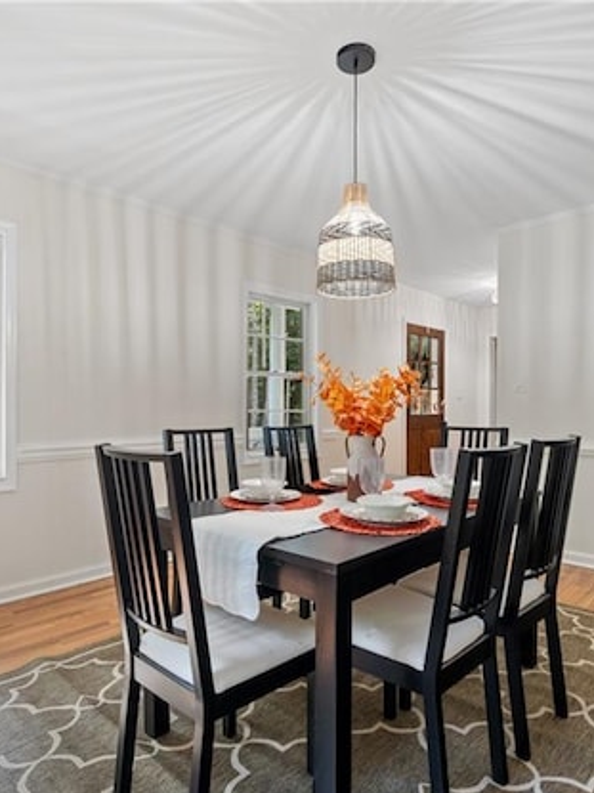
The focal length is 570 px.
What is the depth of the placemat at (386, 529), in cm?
176.4
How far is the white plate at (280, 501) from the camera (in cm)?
219.1
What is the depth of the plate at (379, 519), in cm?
183.7
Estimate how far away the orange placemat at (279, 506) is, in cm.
215.0
